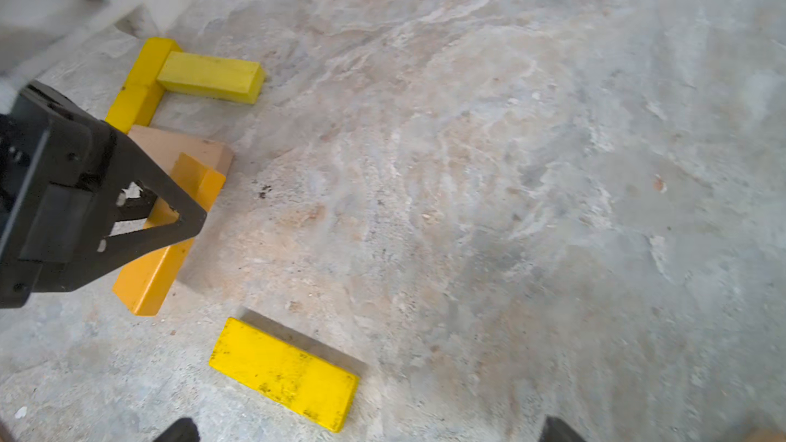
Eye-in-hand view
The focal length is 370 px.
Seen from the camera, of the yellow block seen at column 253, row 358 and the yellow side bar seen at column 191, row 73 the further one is the yellow side bar.
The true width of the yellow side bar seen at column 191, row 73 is 3.4 centimeters.
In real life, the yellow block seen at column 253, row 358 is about 9.2 centimeters long.
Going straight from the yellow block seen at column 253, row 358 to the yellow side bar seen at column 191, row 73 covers 22.9 centimeters.
